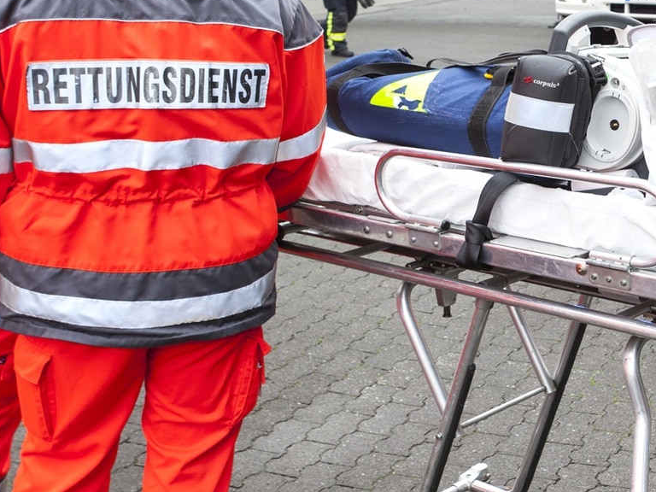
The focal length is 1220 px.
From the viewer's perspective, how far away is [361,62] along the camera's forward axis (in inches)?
134

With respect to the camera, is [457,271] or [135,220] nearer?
[135,220]

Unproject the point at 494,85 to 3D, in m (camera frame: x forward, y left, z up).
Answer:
(2.99, -0.41, 0.40)

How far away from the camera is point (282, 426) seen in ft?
14.8

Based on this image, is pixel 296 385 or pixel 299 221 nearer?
pixel 299 221

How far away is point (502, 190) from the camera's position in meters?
2.68

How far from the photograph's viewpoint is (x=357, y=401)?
471 cm

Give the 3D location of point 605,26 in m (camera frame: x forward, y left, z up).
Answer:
(3.47, -0.81, 0.64)

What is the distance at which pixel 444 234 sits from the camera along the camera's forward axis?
273cm

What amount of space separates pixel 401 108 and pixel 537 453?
1.13 m

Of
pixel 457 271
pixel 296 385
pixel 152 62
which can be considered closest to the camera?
pixel 152 62

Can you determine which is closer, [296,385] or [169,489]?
[169,489]

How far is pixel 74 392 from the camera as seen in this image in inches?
100

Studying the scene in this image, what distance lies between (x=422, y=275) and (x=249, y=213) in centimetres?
44

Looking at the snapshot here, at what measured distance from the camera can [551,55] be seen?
113 inches

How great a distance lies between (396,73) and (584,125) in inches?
30.7

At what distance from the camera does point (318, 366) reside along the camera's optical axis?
5072 mm

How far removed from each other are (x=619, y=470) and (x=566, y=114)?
1.77 meters

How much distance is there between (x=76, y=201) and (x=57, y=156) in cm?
9

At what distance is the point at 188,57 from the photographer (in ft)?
8.01

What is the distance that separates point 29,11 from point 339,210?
3.23ft

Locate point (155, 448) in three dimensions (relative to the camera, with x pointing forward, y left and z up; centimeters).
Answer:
(264, 36, -42)

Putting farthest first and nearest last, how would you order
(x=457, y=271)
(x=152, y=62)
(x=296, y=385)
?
(x=296, y=385)
(x=457, y=271)
(x=152, y=62)
